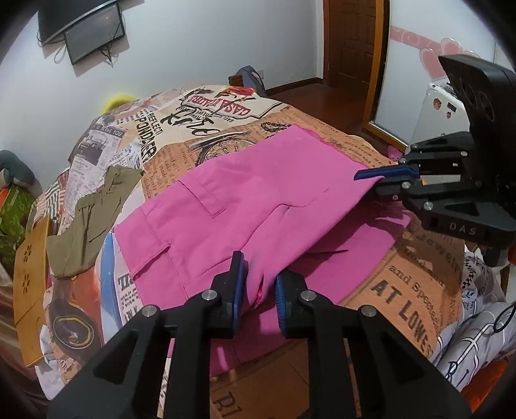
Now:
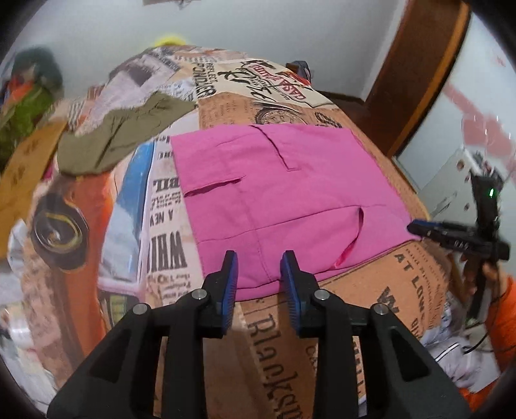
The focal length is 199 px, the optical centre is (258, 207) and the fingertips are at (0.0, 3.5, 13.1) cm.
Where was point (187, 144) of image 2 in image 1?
[125, 227]
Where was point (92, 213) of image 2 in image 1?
[93, 309]
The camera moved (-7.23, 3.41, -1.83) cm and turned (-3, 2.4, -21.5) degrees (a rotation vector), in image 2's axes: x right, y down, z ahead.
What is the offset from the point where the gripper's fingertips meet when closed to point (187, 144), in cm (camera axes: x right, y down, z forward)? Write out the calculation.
Match in image 1: (125, 227)
Lens distortion: too large to triangulate
Depth by eye ≈ 19.2 cm
Right of the camera ≈ -7.5 cm
Down from the camera ≈ -6.7 cm
Offset = (right, down, depth) - fingertips = (-7.5, -6.7, 19.2) - (0.0, 3.5, 13.1) = (-7.5, -10.2, 6.1) cm
Would closing now pinch that exact spot? no
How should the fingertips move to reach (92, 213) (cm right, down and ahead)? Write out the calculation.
Match in image 1: (93, 309)
Lens distortion: too large to triangulate
Depth by eye ≈ 21.4 cm
Right of the camera ≈ -24.3 cm
Down from the camera ≈ 0.8 cm
Offset = (right, down, depth) - fingertips = (-24.3, 0.8, 21.4) - (0.0, 3.5, 13.1) = (-24.3, -2.7, 8.3) cm
Would closing now pinch that exact spot? no
